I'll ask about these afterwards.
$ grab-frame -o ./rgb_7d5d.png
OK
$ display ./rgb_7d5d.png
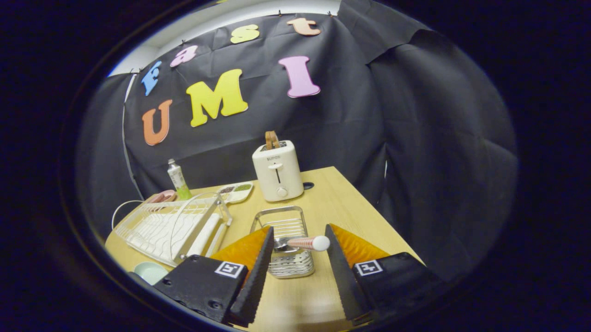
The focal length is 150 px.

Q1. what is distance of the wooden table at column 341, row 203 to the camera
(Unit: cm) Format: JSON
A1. {"value_cm": 35.2}

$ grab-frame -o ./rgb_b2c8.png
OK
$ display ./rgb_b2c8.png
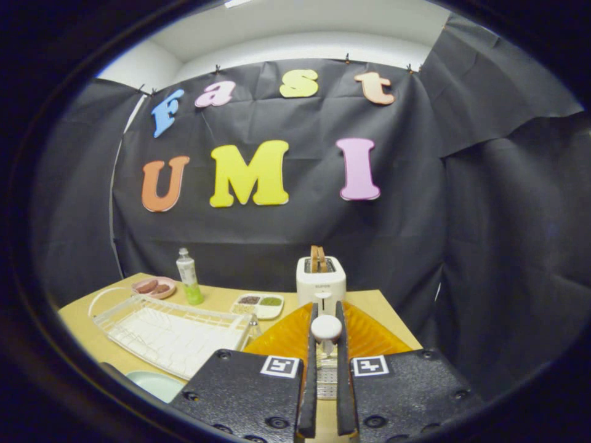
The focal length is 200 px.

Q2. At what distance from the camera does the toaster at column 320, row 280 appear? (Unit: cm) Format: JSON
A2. {"value_cm": 43.0}

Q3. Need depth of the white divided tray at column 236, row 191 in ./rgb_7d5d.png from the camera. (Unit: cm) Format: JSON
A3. {"value_cm": 51.6}

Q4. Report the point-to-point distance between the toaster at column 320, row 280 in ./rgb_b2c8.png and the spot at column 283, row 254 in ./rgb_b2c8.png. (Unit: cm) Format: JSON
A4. {"value_cm": 37.4}

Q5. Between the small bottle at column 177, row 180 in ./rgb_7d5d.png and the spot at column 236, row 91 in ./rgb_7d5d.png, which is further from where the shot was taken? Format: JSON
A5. {"value": "spot at column 236, row 91 in ./rgb_7d5d.png"}

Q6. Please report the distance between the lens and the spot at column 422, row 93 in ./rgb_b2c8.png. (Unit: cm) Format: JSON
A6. {"value_cm": 66.5}

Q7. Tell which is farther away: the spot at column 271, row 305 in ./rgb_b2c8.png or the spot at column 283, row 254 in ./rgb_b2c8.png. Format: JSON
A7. {"value": "spot at column 283, row 254 in ./rgb_b2c8.png"}

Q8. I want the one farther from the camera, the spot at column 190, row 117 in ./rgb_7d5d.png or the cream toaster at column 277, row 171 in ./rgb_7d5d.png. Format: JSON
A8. {"value": "spot at column 190, row 117 in ./rgb_7d5d.png"}

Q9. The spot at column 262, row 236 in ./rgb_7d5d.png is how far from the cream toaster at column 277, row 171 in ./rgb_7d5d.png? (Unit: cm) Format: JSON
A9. {"value_cm": 26.9}

